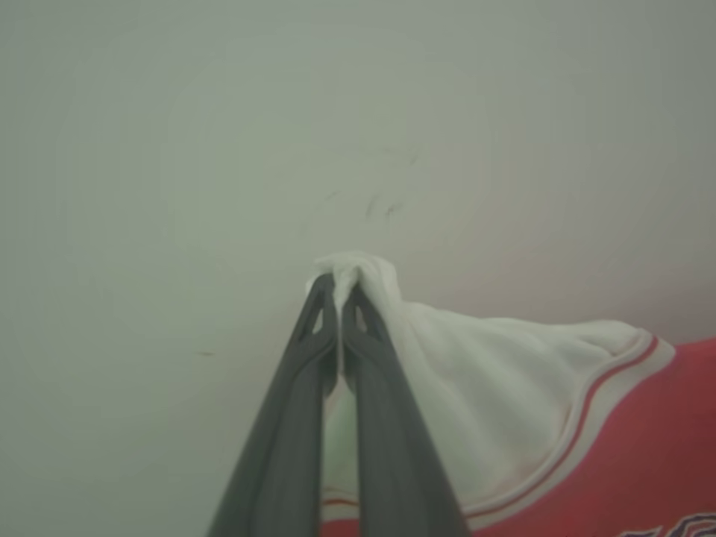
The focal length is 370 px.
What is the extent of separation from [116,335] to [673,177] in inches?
15.10

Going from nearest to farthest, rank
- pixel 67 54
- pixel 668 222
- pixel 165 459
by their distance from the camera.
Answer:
pixel 67 54 → pixel 668 222 → pixel 165 459

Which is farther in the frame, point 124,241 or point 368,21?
point 124,241

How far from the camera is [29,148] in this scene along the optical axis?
20.3cm

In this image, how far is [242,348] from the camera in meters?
0.257

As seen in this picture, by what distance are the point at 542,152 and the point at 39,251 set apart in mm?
320

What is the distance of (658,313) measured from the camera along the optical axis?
0.263 m

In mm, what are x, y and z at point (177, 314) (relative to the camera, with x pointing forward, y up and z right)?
(245, -30, -120)

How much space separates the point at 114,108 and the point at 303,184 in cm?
11.3

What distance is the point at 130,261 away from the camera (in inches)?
9.07

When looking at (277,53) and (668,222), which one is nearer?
(277,53)

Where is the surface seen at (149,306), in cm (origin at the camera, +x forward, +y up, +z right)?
(24.2, -2.5, -13.8)

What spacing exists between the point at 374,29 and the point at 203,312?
201mm

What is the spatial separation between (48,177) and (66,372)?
5.46 inches

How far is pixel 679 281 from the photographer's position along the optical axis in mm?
254

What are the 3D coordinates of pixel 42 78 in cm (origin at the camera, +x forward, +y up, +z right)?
(19.1, 10.5, -17.4)

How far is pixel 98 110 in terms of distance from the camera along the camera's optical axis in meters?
0.198

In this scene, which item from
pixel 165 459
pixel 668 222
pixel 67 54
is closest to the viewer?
pixel 67 54

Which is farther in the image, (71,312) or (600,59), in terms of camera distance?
(71,312)

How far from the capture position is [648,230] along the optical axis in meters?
0.239

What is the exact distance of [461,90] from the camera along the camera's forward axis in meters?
0.204

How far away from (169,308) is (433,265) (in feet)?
0.580

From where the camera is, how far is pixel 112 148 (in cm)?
20.6
